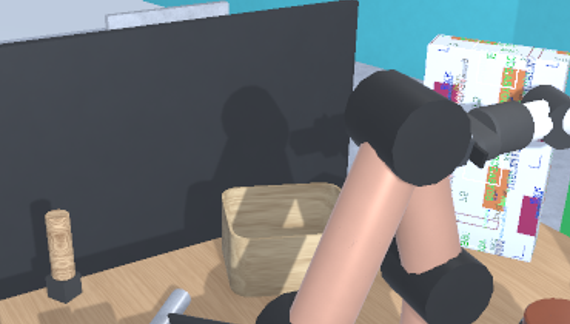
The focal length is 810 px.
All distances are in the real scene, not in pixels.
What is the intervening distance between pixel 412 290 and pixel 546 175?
1.401ft

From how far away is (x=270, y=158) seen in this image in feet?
5.22

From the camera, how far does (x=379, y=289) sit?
108.8cm

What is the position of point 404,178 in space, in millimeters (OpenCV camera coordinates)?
(100, 14, 675)

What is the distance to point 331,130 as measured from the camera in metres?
1.66

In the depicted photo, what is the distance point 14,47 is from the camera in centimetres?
123.8

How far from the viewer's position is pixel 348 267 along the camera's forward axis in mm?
706

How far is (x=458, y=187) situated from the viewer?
1165 millimetres

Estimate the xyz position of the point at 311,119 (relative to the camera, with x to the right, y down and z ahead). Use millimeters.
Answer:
(55, -84, 1615)

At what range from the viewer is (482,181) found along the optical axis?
3.760 ft

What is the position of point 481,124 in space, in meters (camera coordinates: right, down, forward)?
(0.226, -0.043, 0.928)

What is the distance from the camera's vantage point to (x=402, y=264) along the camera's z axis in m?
0.78

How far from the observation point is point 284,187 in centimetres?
117.5
